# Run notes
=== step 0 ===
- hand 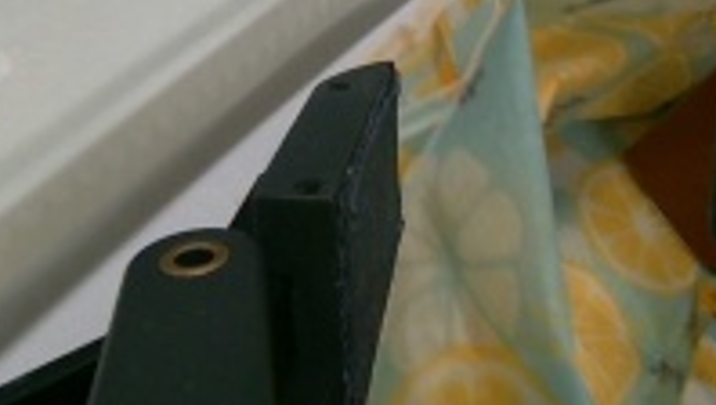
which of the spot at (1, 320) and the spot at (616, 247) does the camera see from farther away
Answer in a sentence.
Given the spot at (1, 320) and the spot at (616, 247), the farther one from the lens is the spot at (616, 247).

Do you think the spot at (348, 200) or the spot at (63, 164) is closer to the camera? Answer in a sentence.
Weighing the spot at (348, 200) against the spot at (63, 164) for camera distance, the nearer is the spot at (348, 200).

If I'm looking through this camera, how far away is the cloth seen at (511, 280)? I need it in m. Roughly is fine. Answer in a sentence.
The distance between the camera and the cloth seen at (511, 280) comes out to 0.13 m.

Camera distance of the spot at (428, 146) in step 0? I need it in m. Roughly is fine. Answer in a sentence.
Looking through the camera, the spot at (428, 146) in step 0 is about 0.15 m away.

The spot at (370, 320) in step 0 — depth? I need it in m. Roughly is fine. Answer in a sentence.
The depth at the spot at (370, 320) in step 0 is 0.09 m.

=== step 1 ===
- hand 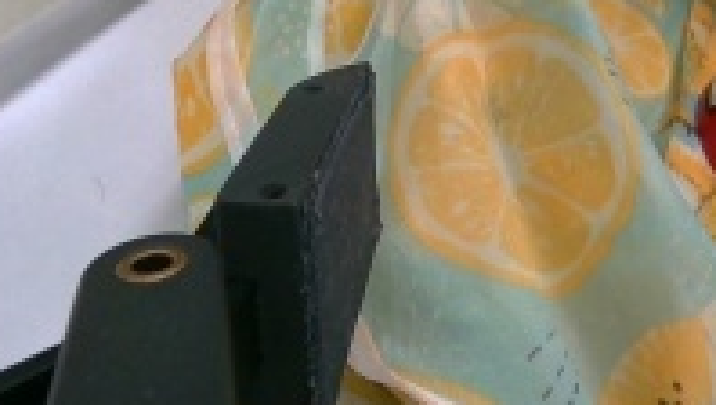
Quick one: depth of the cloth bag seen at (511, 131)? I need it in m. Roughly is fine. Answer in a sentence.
The z-distance from the camera to the cloth bag seen at (511, 131) is 0.14 m.

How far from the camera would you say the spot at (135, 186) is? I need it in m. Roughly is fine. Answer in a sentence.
The camera is separated from the spot at (135, 186) by 0.19 m.

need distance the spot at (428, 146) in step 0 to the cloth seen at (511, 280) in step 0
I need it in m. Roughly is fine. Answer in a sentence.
As the crow flies, the spot at (428, 146) in step 0 to the cloth seen at (511, 280) in step 0 is 0.03 m.

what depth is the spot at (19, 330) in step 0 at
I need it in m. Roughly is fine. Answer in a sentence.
The spot at (19, 330) in step 0 lies at roughly 0.20 m from the camera.

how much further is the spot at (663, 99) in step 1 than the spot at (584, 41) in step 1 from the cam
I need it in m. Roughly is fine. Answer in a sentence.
Compared with the spot at (584, 41) in step 1, the spot at (663, 99) in step 1 is farther from the lens by 0.12 m.

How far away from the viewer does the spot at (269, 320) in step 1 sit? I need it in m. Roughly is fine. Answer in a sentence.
The spot at (269, 320) in step 1 has a depth from the camera of 0.08 m.

